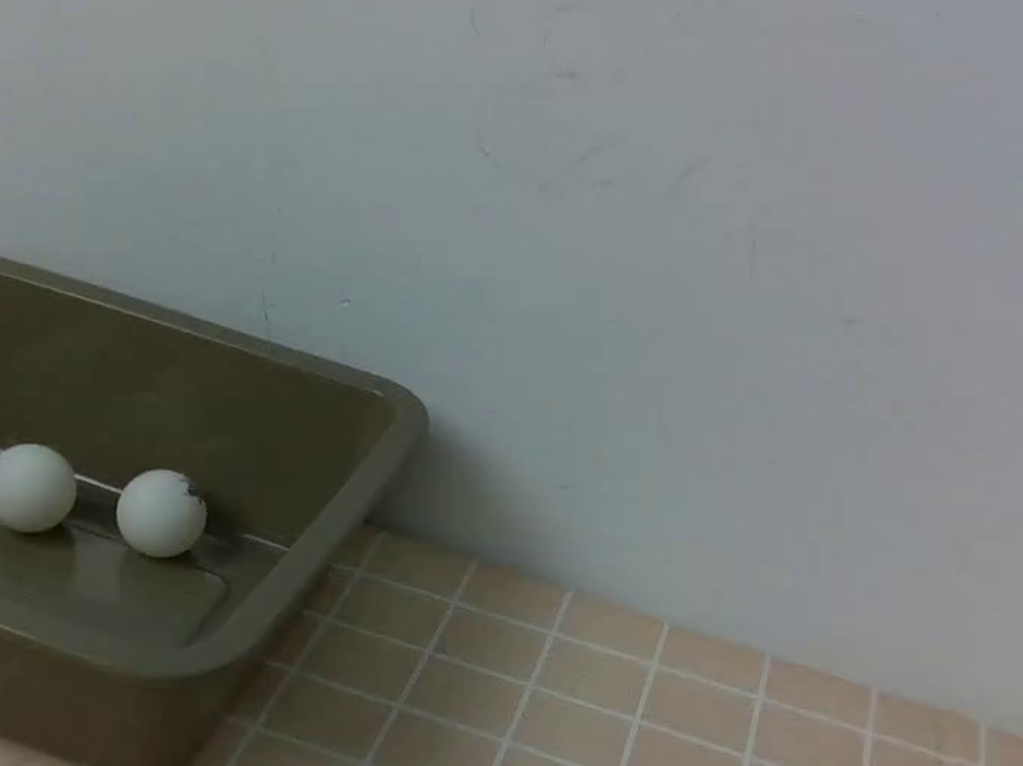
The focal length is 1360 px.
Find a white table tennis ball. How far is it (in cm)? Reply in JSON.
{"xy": [164, 511], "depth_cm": 60.7}
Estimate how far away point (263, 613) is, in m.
0.464
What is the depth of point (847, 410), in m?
0.569
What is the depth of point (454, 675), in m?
0.592
